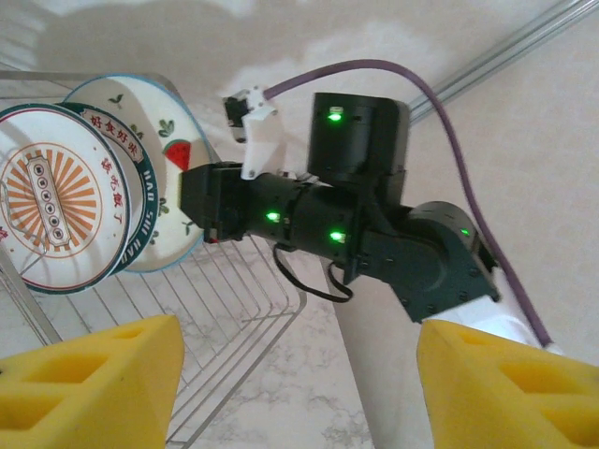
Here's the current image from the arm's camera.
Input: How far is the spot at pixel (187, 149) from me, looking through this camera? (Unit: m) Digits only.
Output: 0.384
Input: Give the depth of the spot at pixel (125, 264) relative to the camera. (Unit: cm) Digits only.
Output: 37.0
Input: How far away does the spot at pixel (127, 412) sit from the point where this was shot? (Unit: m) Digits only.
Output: 0.068
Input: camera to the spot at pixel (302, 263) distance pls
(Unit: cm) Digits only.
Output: 79.3
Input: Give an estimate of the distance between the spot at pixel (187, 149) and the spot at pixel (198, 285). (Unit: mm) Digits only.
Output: 250
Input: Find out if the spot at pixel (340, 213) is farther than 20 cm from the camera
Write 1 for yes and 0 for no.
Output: 1
